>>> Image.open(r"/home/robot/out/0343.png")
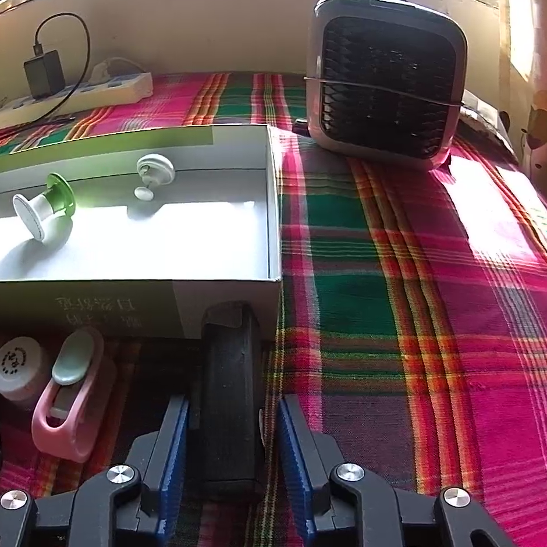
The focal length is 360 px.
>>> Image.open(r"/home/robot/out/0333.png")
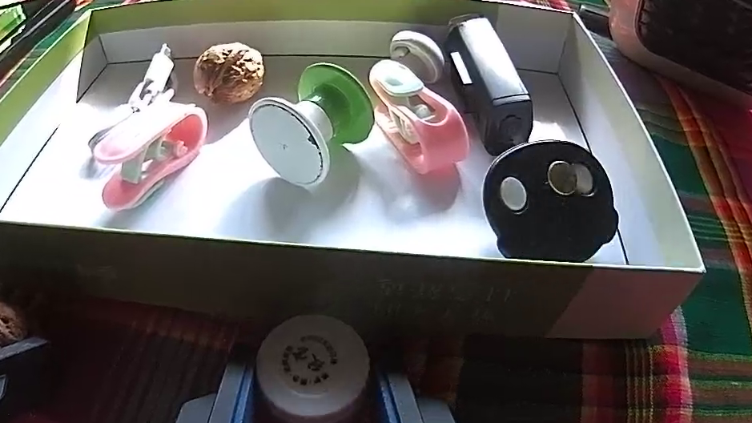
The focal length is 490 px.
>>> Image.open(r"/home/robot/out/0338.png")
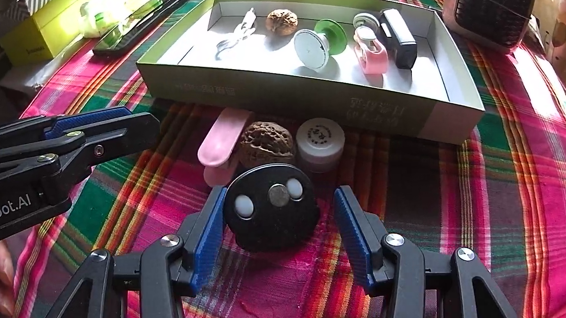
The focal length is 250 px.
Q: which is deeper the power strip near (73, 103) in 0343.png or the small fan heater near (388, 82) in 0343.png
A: the power strip
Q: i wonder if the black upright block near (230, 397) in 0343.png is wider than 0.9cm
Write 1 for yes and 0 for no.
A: 1
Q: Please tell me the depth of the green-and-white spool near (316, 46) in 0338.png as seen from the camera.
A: 17.8cm
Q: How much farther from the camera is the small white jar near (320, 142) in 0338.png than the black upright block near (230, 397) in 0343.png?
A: 2.5cm
